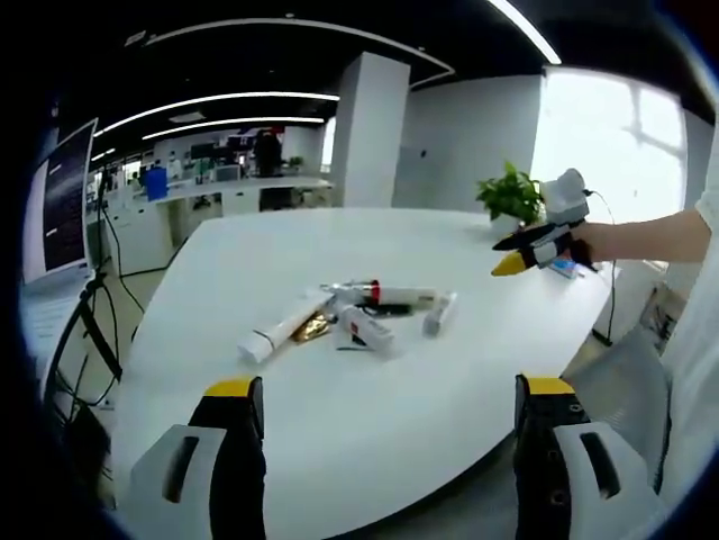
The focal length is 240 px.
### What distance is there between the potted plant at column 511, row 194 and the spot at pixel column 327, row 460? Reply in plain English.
Roughly 114.5 centimetres in a straight line.

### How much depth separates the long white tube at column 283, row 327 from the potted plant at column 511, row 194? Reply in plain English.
About 62.8 centimetres further away.

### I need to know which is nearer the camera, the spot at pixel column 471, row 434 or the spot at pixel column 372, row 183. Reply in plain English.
The spot at pixel column 471, row 434 is closest.

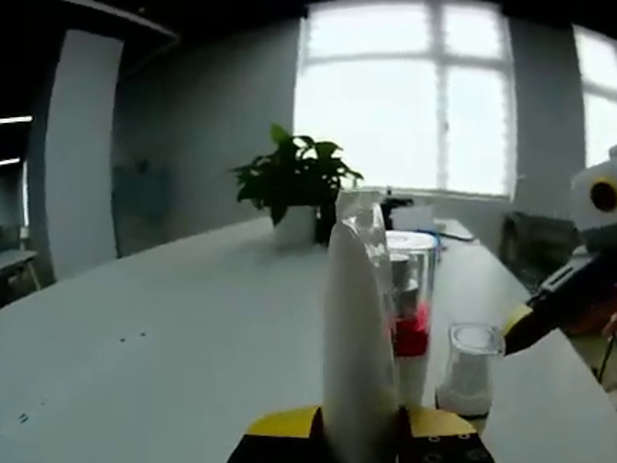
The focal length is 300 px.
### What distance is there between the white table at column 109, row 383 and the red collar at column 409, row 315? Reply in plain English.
Roughly 33.4 centimetres in a straight line.

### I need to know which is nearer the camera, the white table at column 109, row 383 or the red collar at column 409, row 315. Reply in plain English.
The red collar is closest.

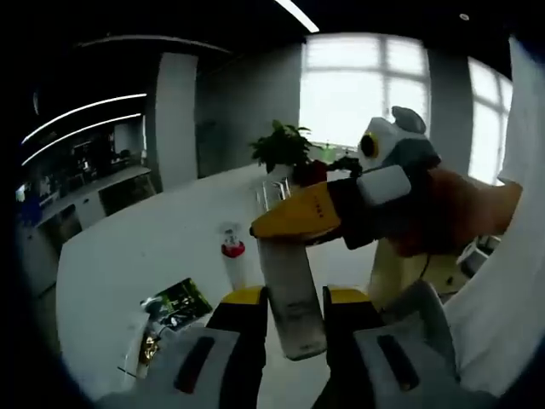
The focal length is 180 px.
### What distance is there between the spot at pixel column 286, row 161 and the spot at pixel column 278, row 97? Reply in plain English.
Roughly 181.7 centimetres in a straight line.

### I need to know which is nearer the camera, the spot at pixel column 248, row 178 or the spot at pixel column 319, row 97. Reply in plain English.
The spot at pixel column 248, row 178 is closest.

